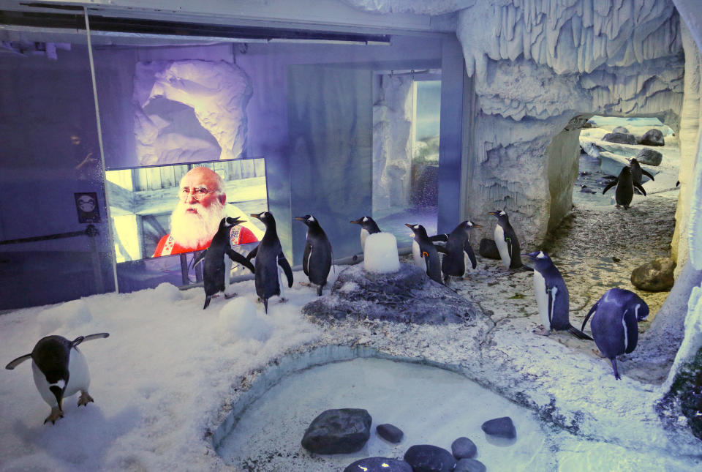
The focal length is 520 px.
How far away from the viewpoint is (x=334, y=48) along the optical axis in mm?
5109

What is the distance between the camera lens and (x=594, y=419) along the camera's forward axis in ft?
9.41

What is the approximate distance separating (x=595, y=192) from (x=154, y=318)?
27.0 ft

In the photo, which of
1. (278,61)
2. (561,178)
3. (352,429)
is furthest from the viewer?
(561,178)

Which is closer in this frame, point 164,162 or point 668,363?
point 668,363

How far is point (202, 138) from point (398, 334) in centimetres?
235

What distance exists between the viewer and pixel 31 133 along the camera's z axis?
3.95 meters

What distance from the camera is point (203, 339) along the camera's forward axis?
364cm

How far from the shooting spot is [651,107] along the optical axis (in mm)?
4648

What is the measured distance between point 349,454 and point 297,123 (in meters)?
3.27

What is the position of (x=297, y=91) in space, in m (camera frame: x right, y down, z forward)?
(-0.51, -1.37, 4.97)

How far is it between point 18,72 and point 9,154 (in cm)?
61

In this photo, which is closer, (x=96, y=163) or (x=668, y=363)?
(x=668, y=363)

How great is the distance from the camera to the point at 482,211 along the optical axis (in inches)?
241

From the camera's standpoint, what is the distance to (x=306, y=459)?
8.72 feet

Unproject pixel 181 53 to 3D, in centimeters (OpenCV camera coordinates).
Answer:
(-141, -151, 432)

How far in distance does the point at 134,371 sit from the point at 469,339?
2.27 m

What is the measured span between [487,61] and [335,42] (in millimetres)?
1548

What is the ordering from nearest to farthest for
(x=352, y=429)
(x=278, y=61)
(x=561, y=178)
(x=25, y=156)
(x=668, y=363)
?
(x=352, y=429)
(x=668, y=363)
(x=25, y=156)
(x=278, y=61)
(x=561, y=178)

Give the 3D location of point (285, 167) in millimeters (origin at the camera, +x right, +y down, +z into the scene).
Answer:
(-634, -659, 5047)

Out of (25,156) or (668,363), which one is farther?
(25,156)

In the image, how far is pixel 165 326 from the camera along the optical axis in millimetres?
3912

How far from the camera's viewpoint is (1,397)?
115 inches
